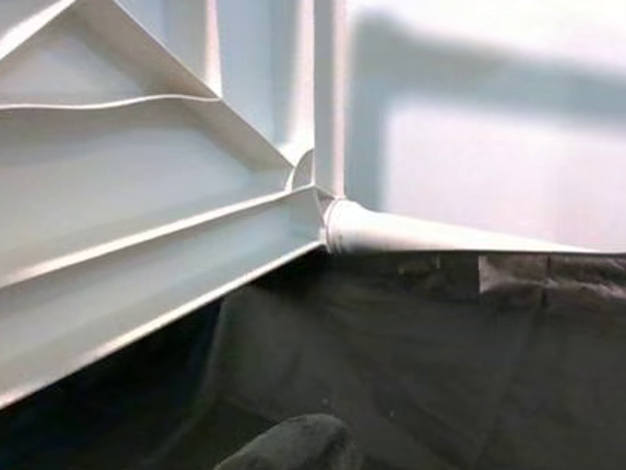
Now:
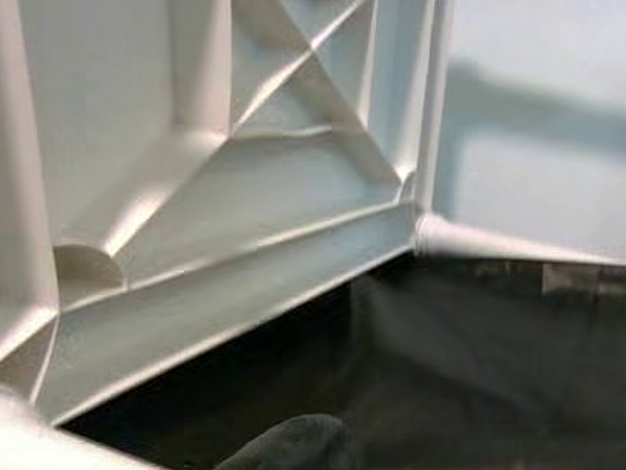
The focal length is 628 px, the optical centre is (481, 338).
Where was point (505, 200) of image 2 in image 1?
[442, 177]
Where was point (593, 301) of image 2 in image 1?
[540, 301]
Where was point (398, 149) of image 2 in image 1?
[287, 123]
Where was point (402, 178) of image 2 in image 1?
[293, 160]
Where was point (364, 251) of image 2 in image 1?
[252, 253]
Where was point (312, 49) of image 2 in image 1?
out of view
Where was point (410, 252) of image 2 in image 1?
[320, 249]
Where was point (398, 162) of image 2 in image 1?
[287, 139]
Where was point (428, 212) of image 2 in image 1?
[340, 200]
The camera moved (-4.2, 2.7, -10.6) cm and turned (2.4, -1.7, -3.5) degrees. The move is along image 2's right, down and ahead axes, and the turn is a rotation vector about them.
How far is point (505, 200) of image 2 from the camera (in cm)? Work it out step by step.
In image 1: (442, 177)
Lens distortion: small
With the camera's turn undone = (442, 177) rotated by (-2.4, 1.7, 3.5) degrees = (470, 203)
Disparity in x = 470 − 505 = -35 px
Pixels from centre = 470 − 481 = -11 px
Depth = (focal length × move right − pixels from centre × move ahead) ÷ disparity = (628 × (-4.2) − (-11) × (-10.6)) ÷ (-35) = (-2637.6 − 116.6) ÷ (-35) = -2754.2 ÷ (-35) = 78.7 cm
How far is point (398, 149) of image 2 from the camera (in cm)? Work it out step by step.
In image 1: (287, 123)
Lens distortion: small
With the camera's turn undone = (287, 123) rotated by (-2.4, 1.7, 3.5) degrees = (322, 143)
Disparity in x = 322 − 398 = -76 px
Pixels from centre = 322 − 481 = -159 px
Depth = (focal length × move right − pixels from centre × move ahead) ÷ disparity = (628 × (-4.2) − (-159) × (-10.6)) ÷ (-76) = (-2637.6 − 1685.4) ÷ (-76) = -4323 ÷ (-76) = 56.9 cm
